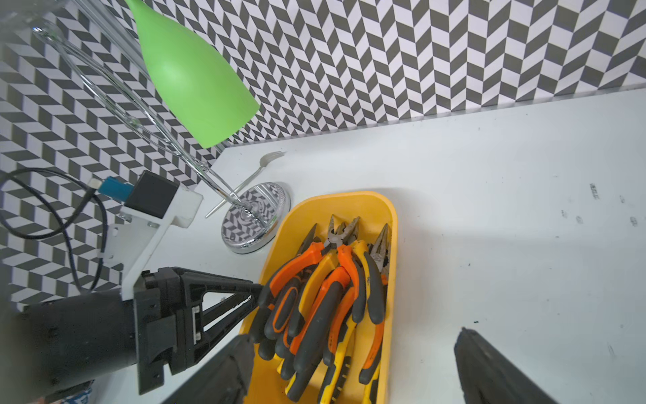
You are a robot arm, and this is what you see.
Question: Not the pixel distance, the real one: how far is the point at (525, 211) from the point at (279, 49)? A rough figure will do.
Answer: Around 47 cm, point to point.

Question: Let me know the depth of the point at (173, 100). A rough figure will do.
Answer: Its depth is about 22 cm.

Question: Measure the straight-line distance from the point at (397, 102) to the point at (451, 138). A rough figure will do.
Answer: Around 12 cm.

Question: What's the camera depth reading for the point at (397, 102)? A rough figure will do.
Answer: It's about 44 cm away.

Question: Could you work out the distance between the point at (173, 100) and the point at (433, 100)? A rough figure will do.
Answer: About 40 cm, straight-line.

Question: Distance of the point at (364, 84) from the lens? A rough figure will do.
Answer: 43 cm.

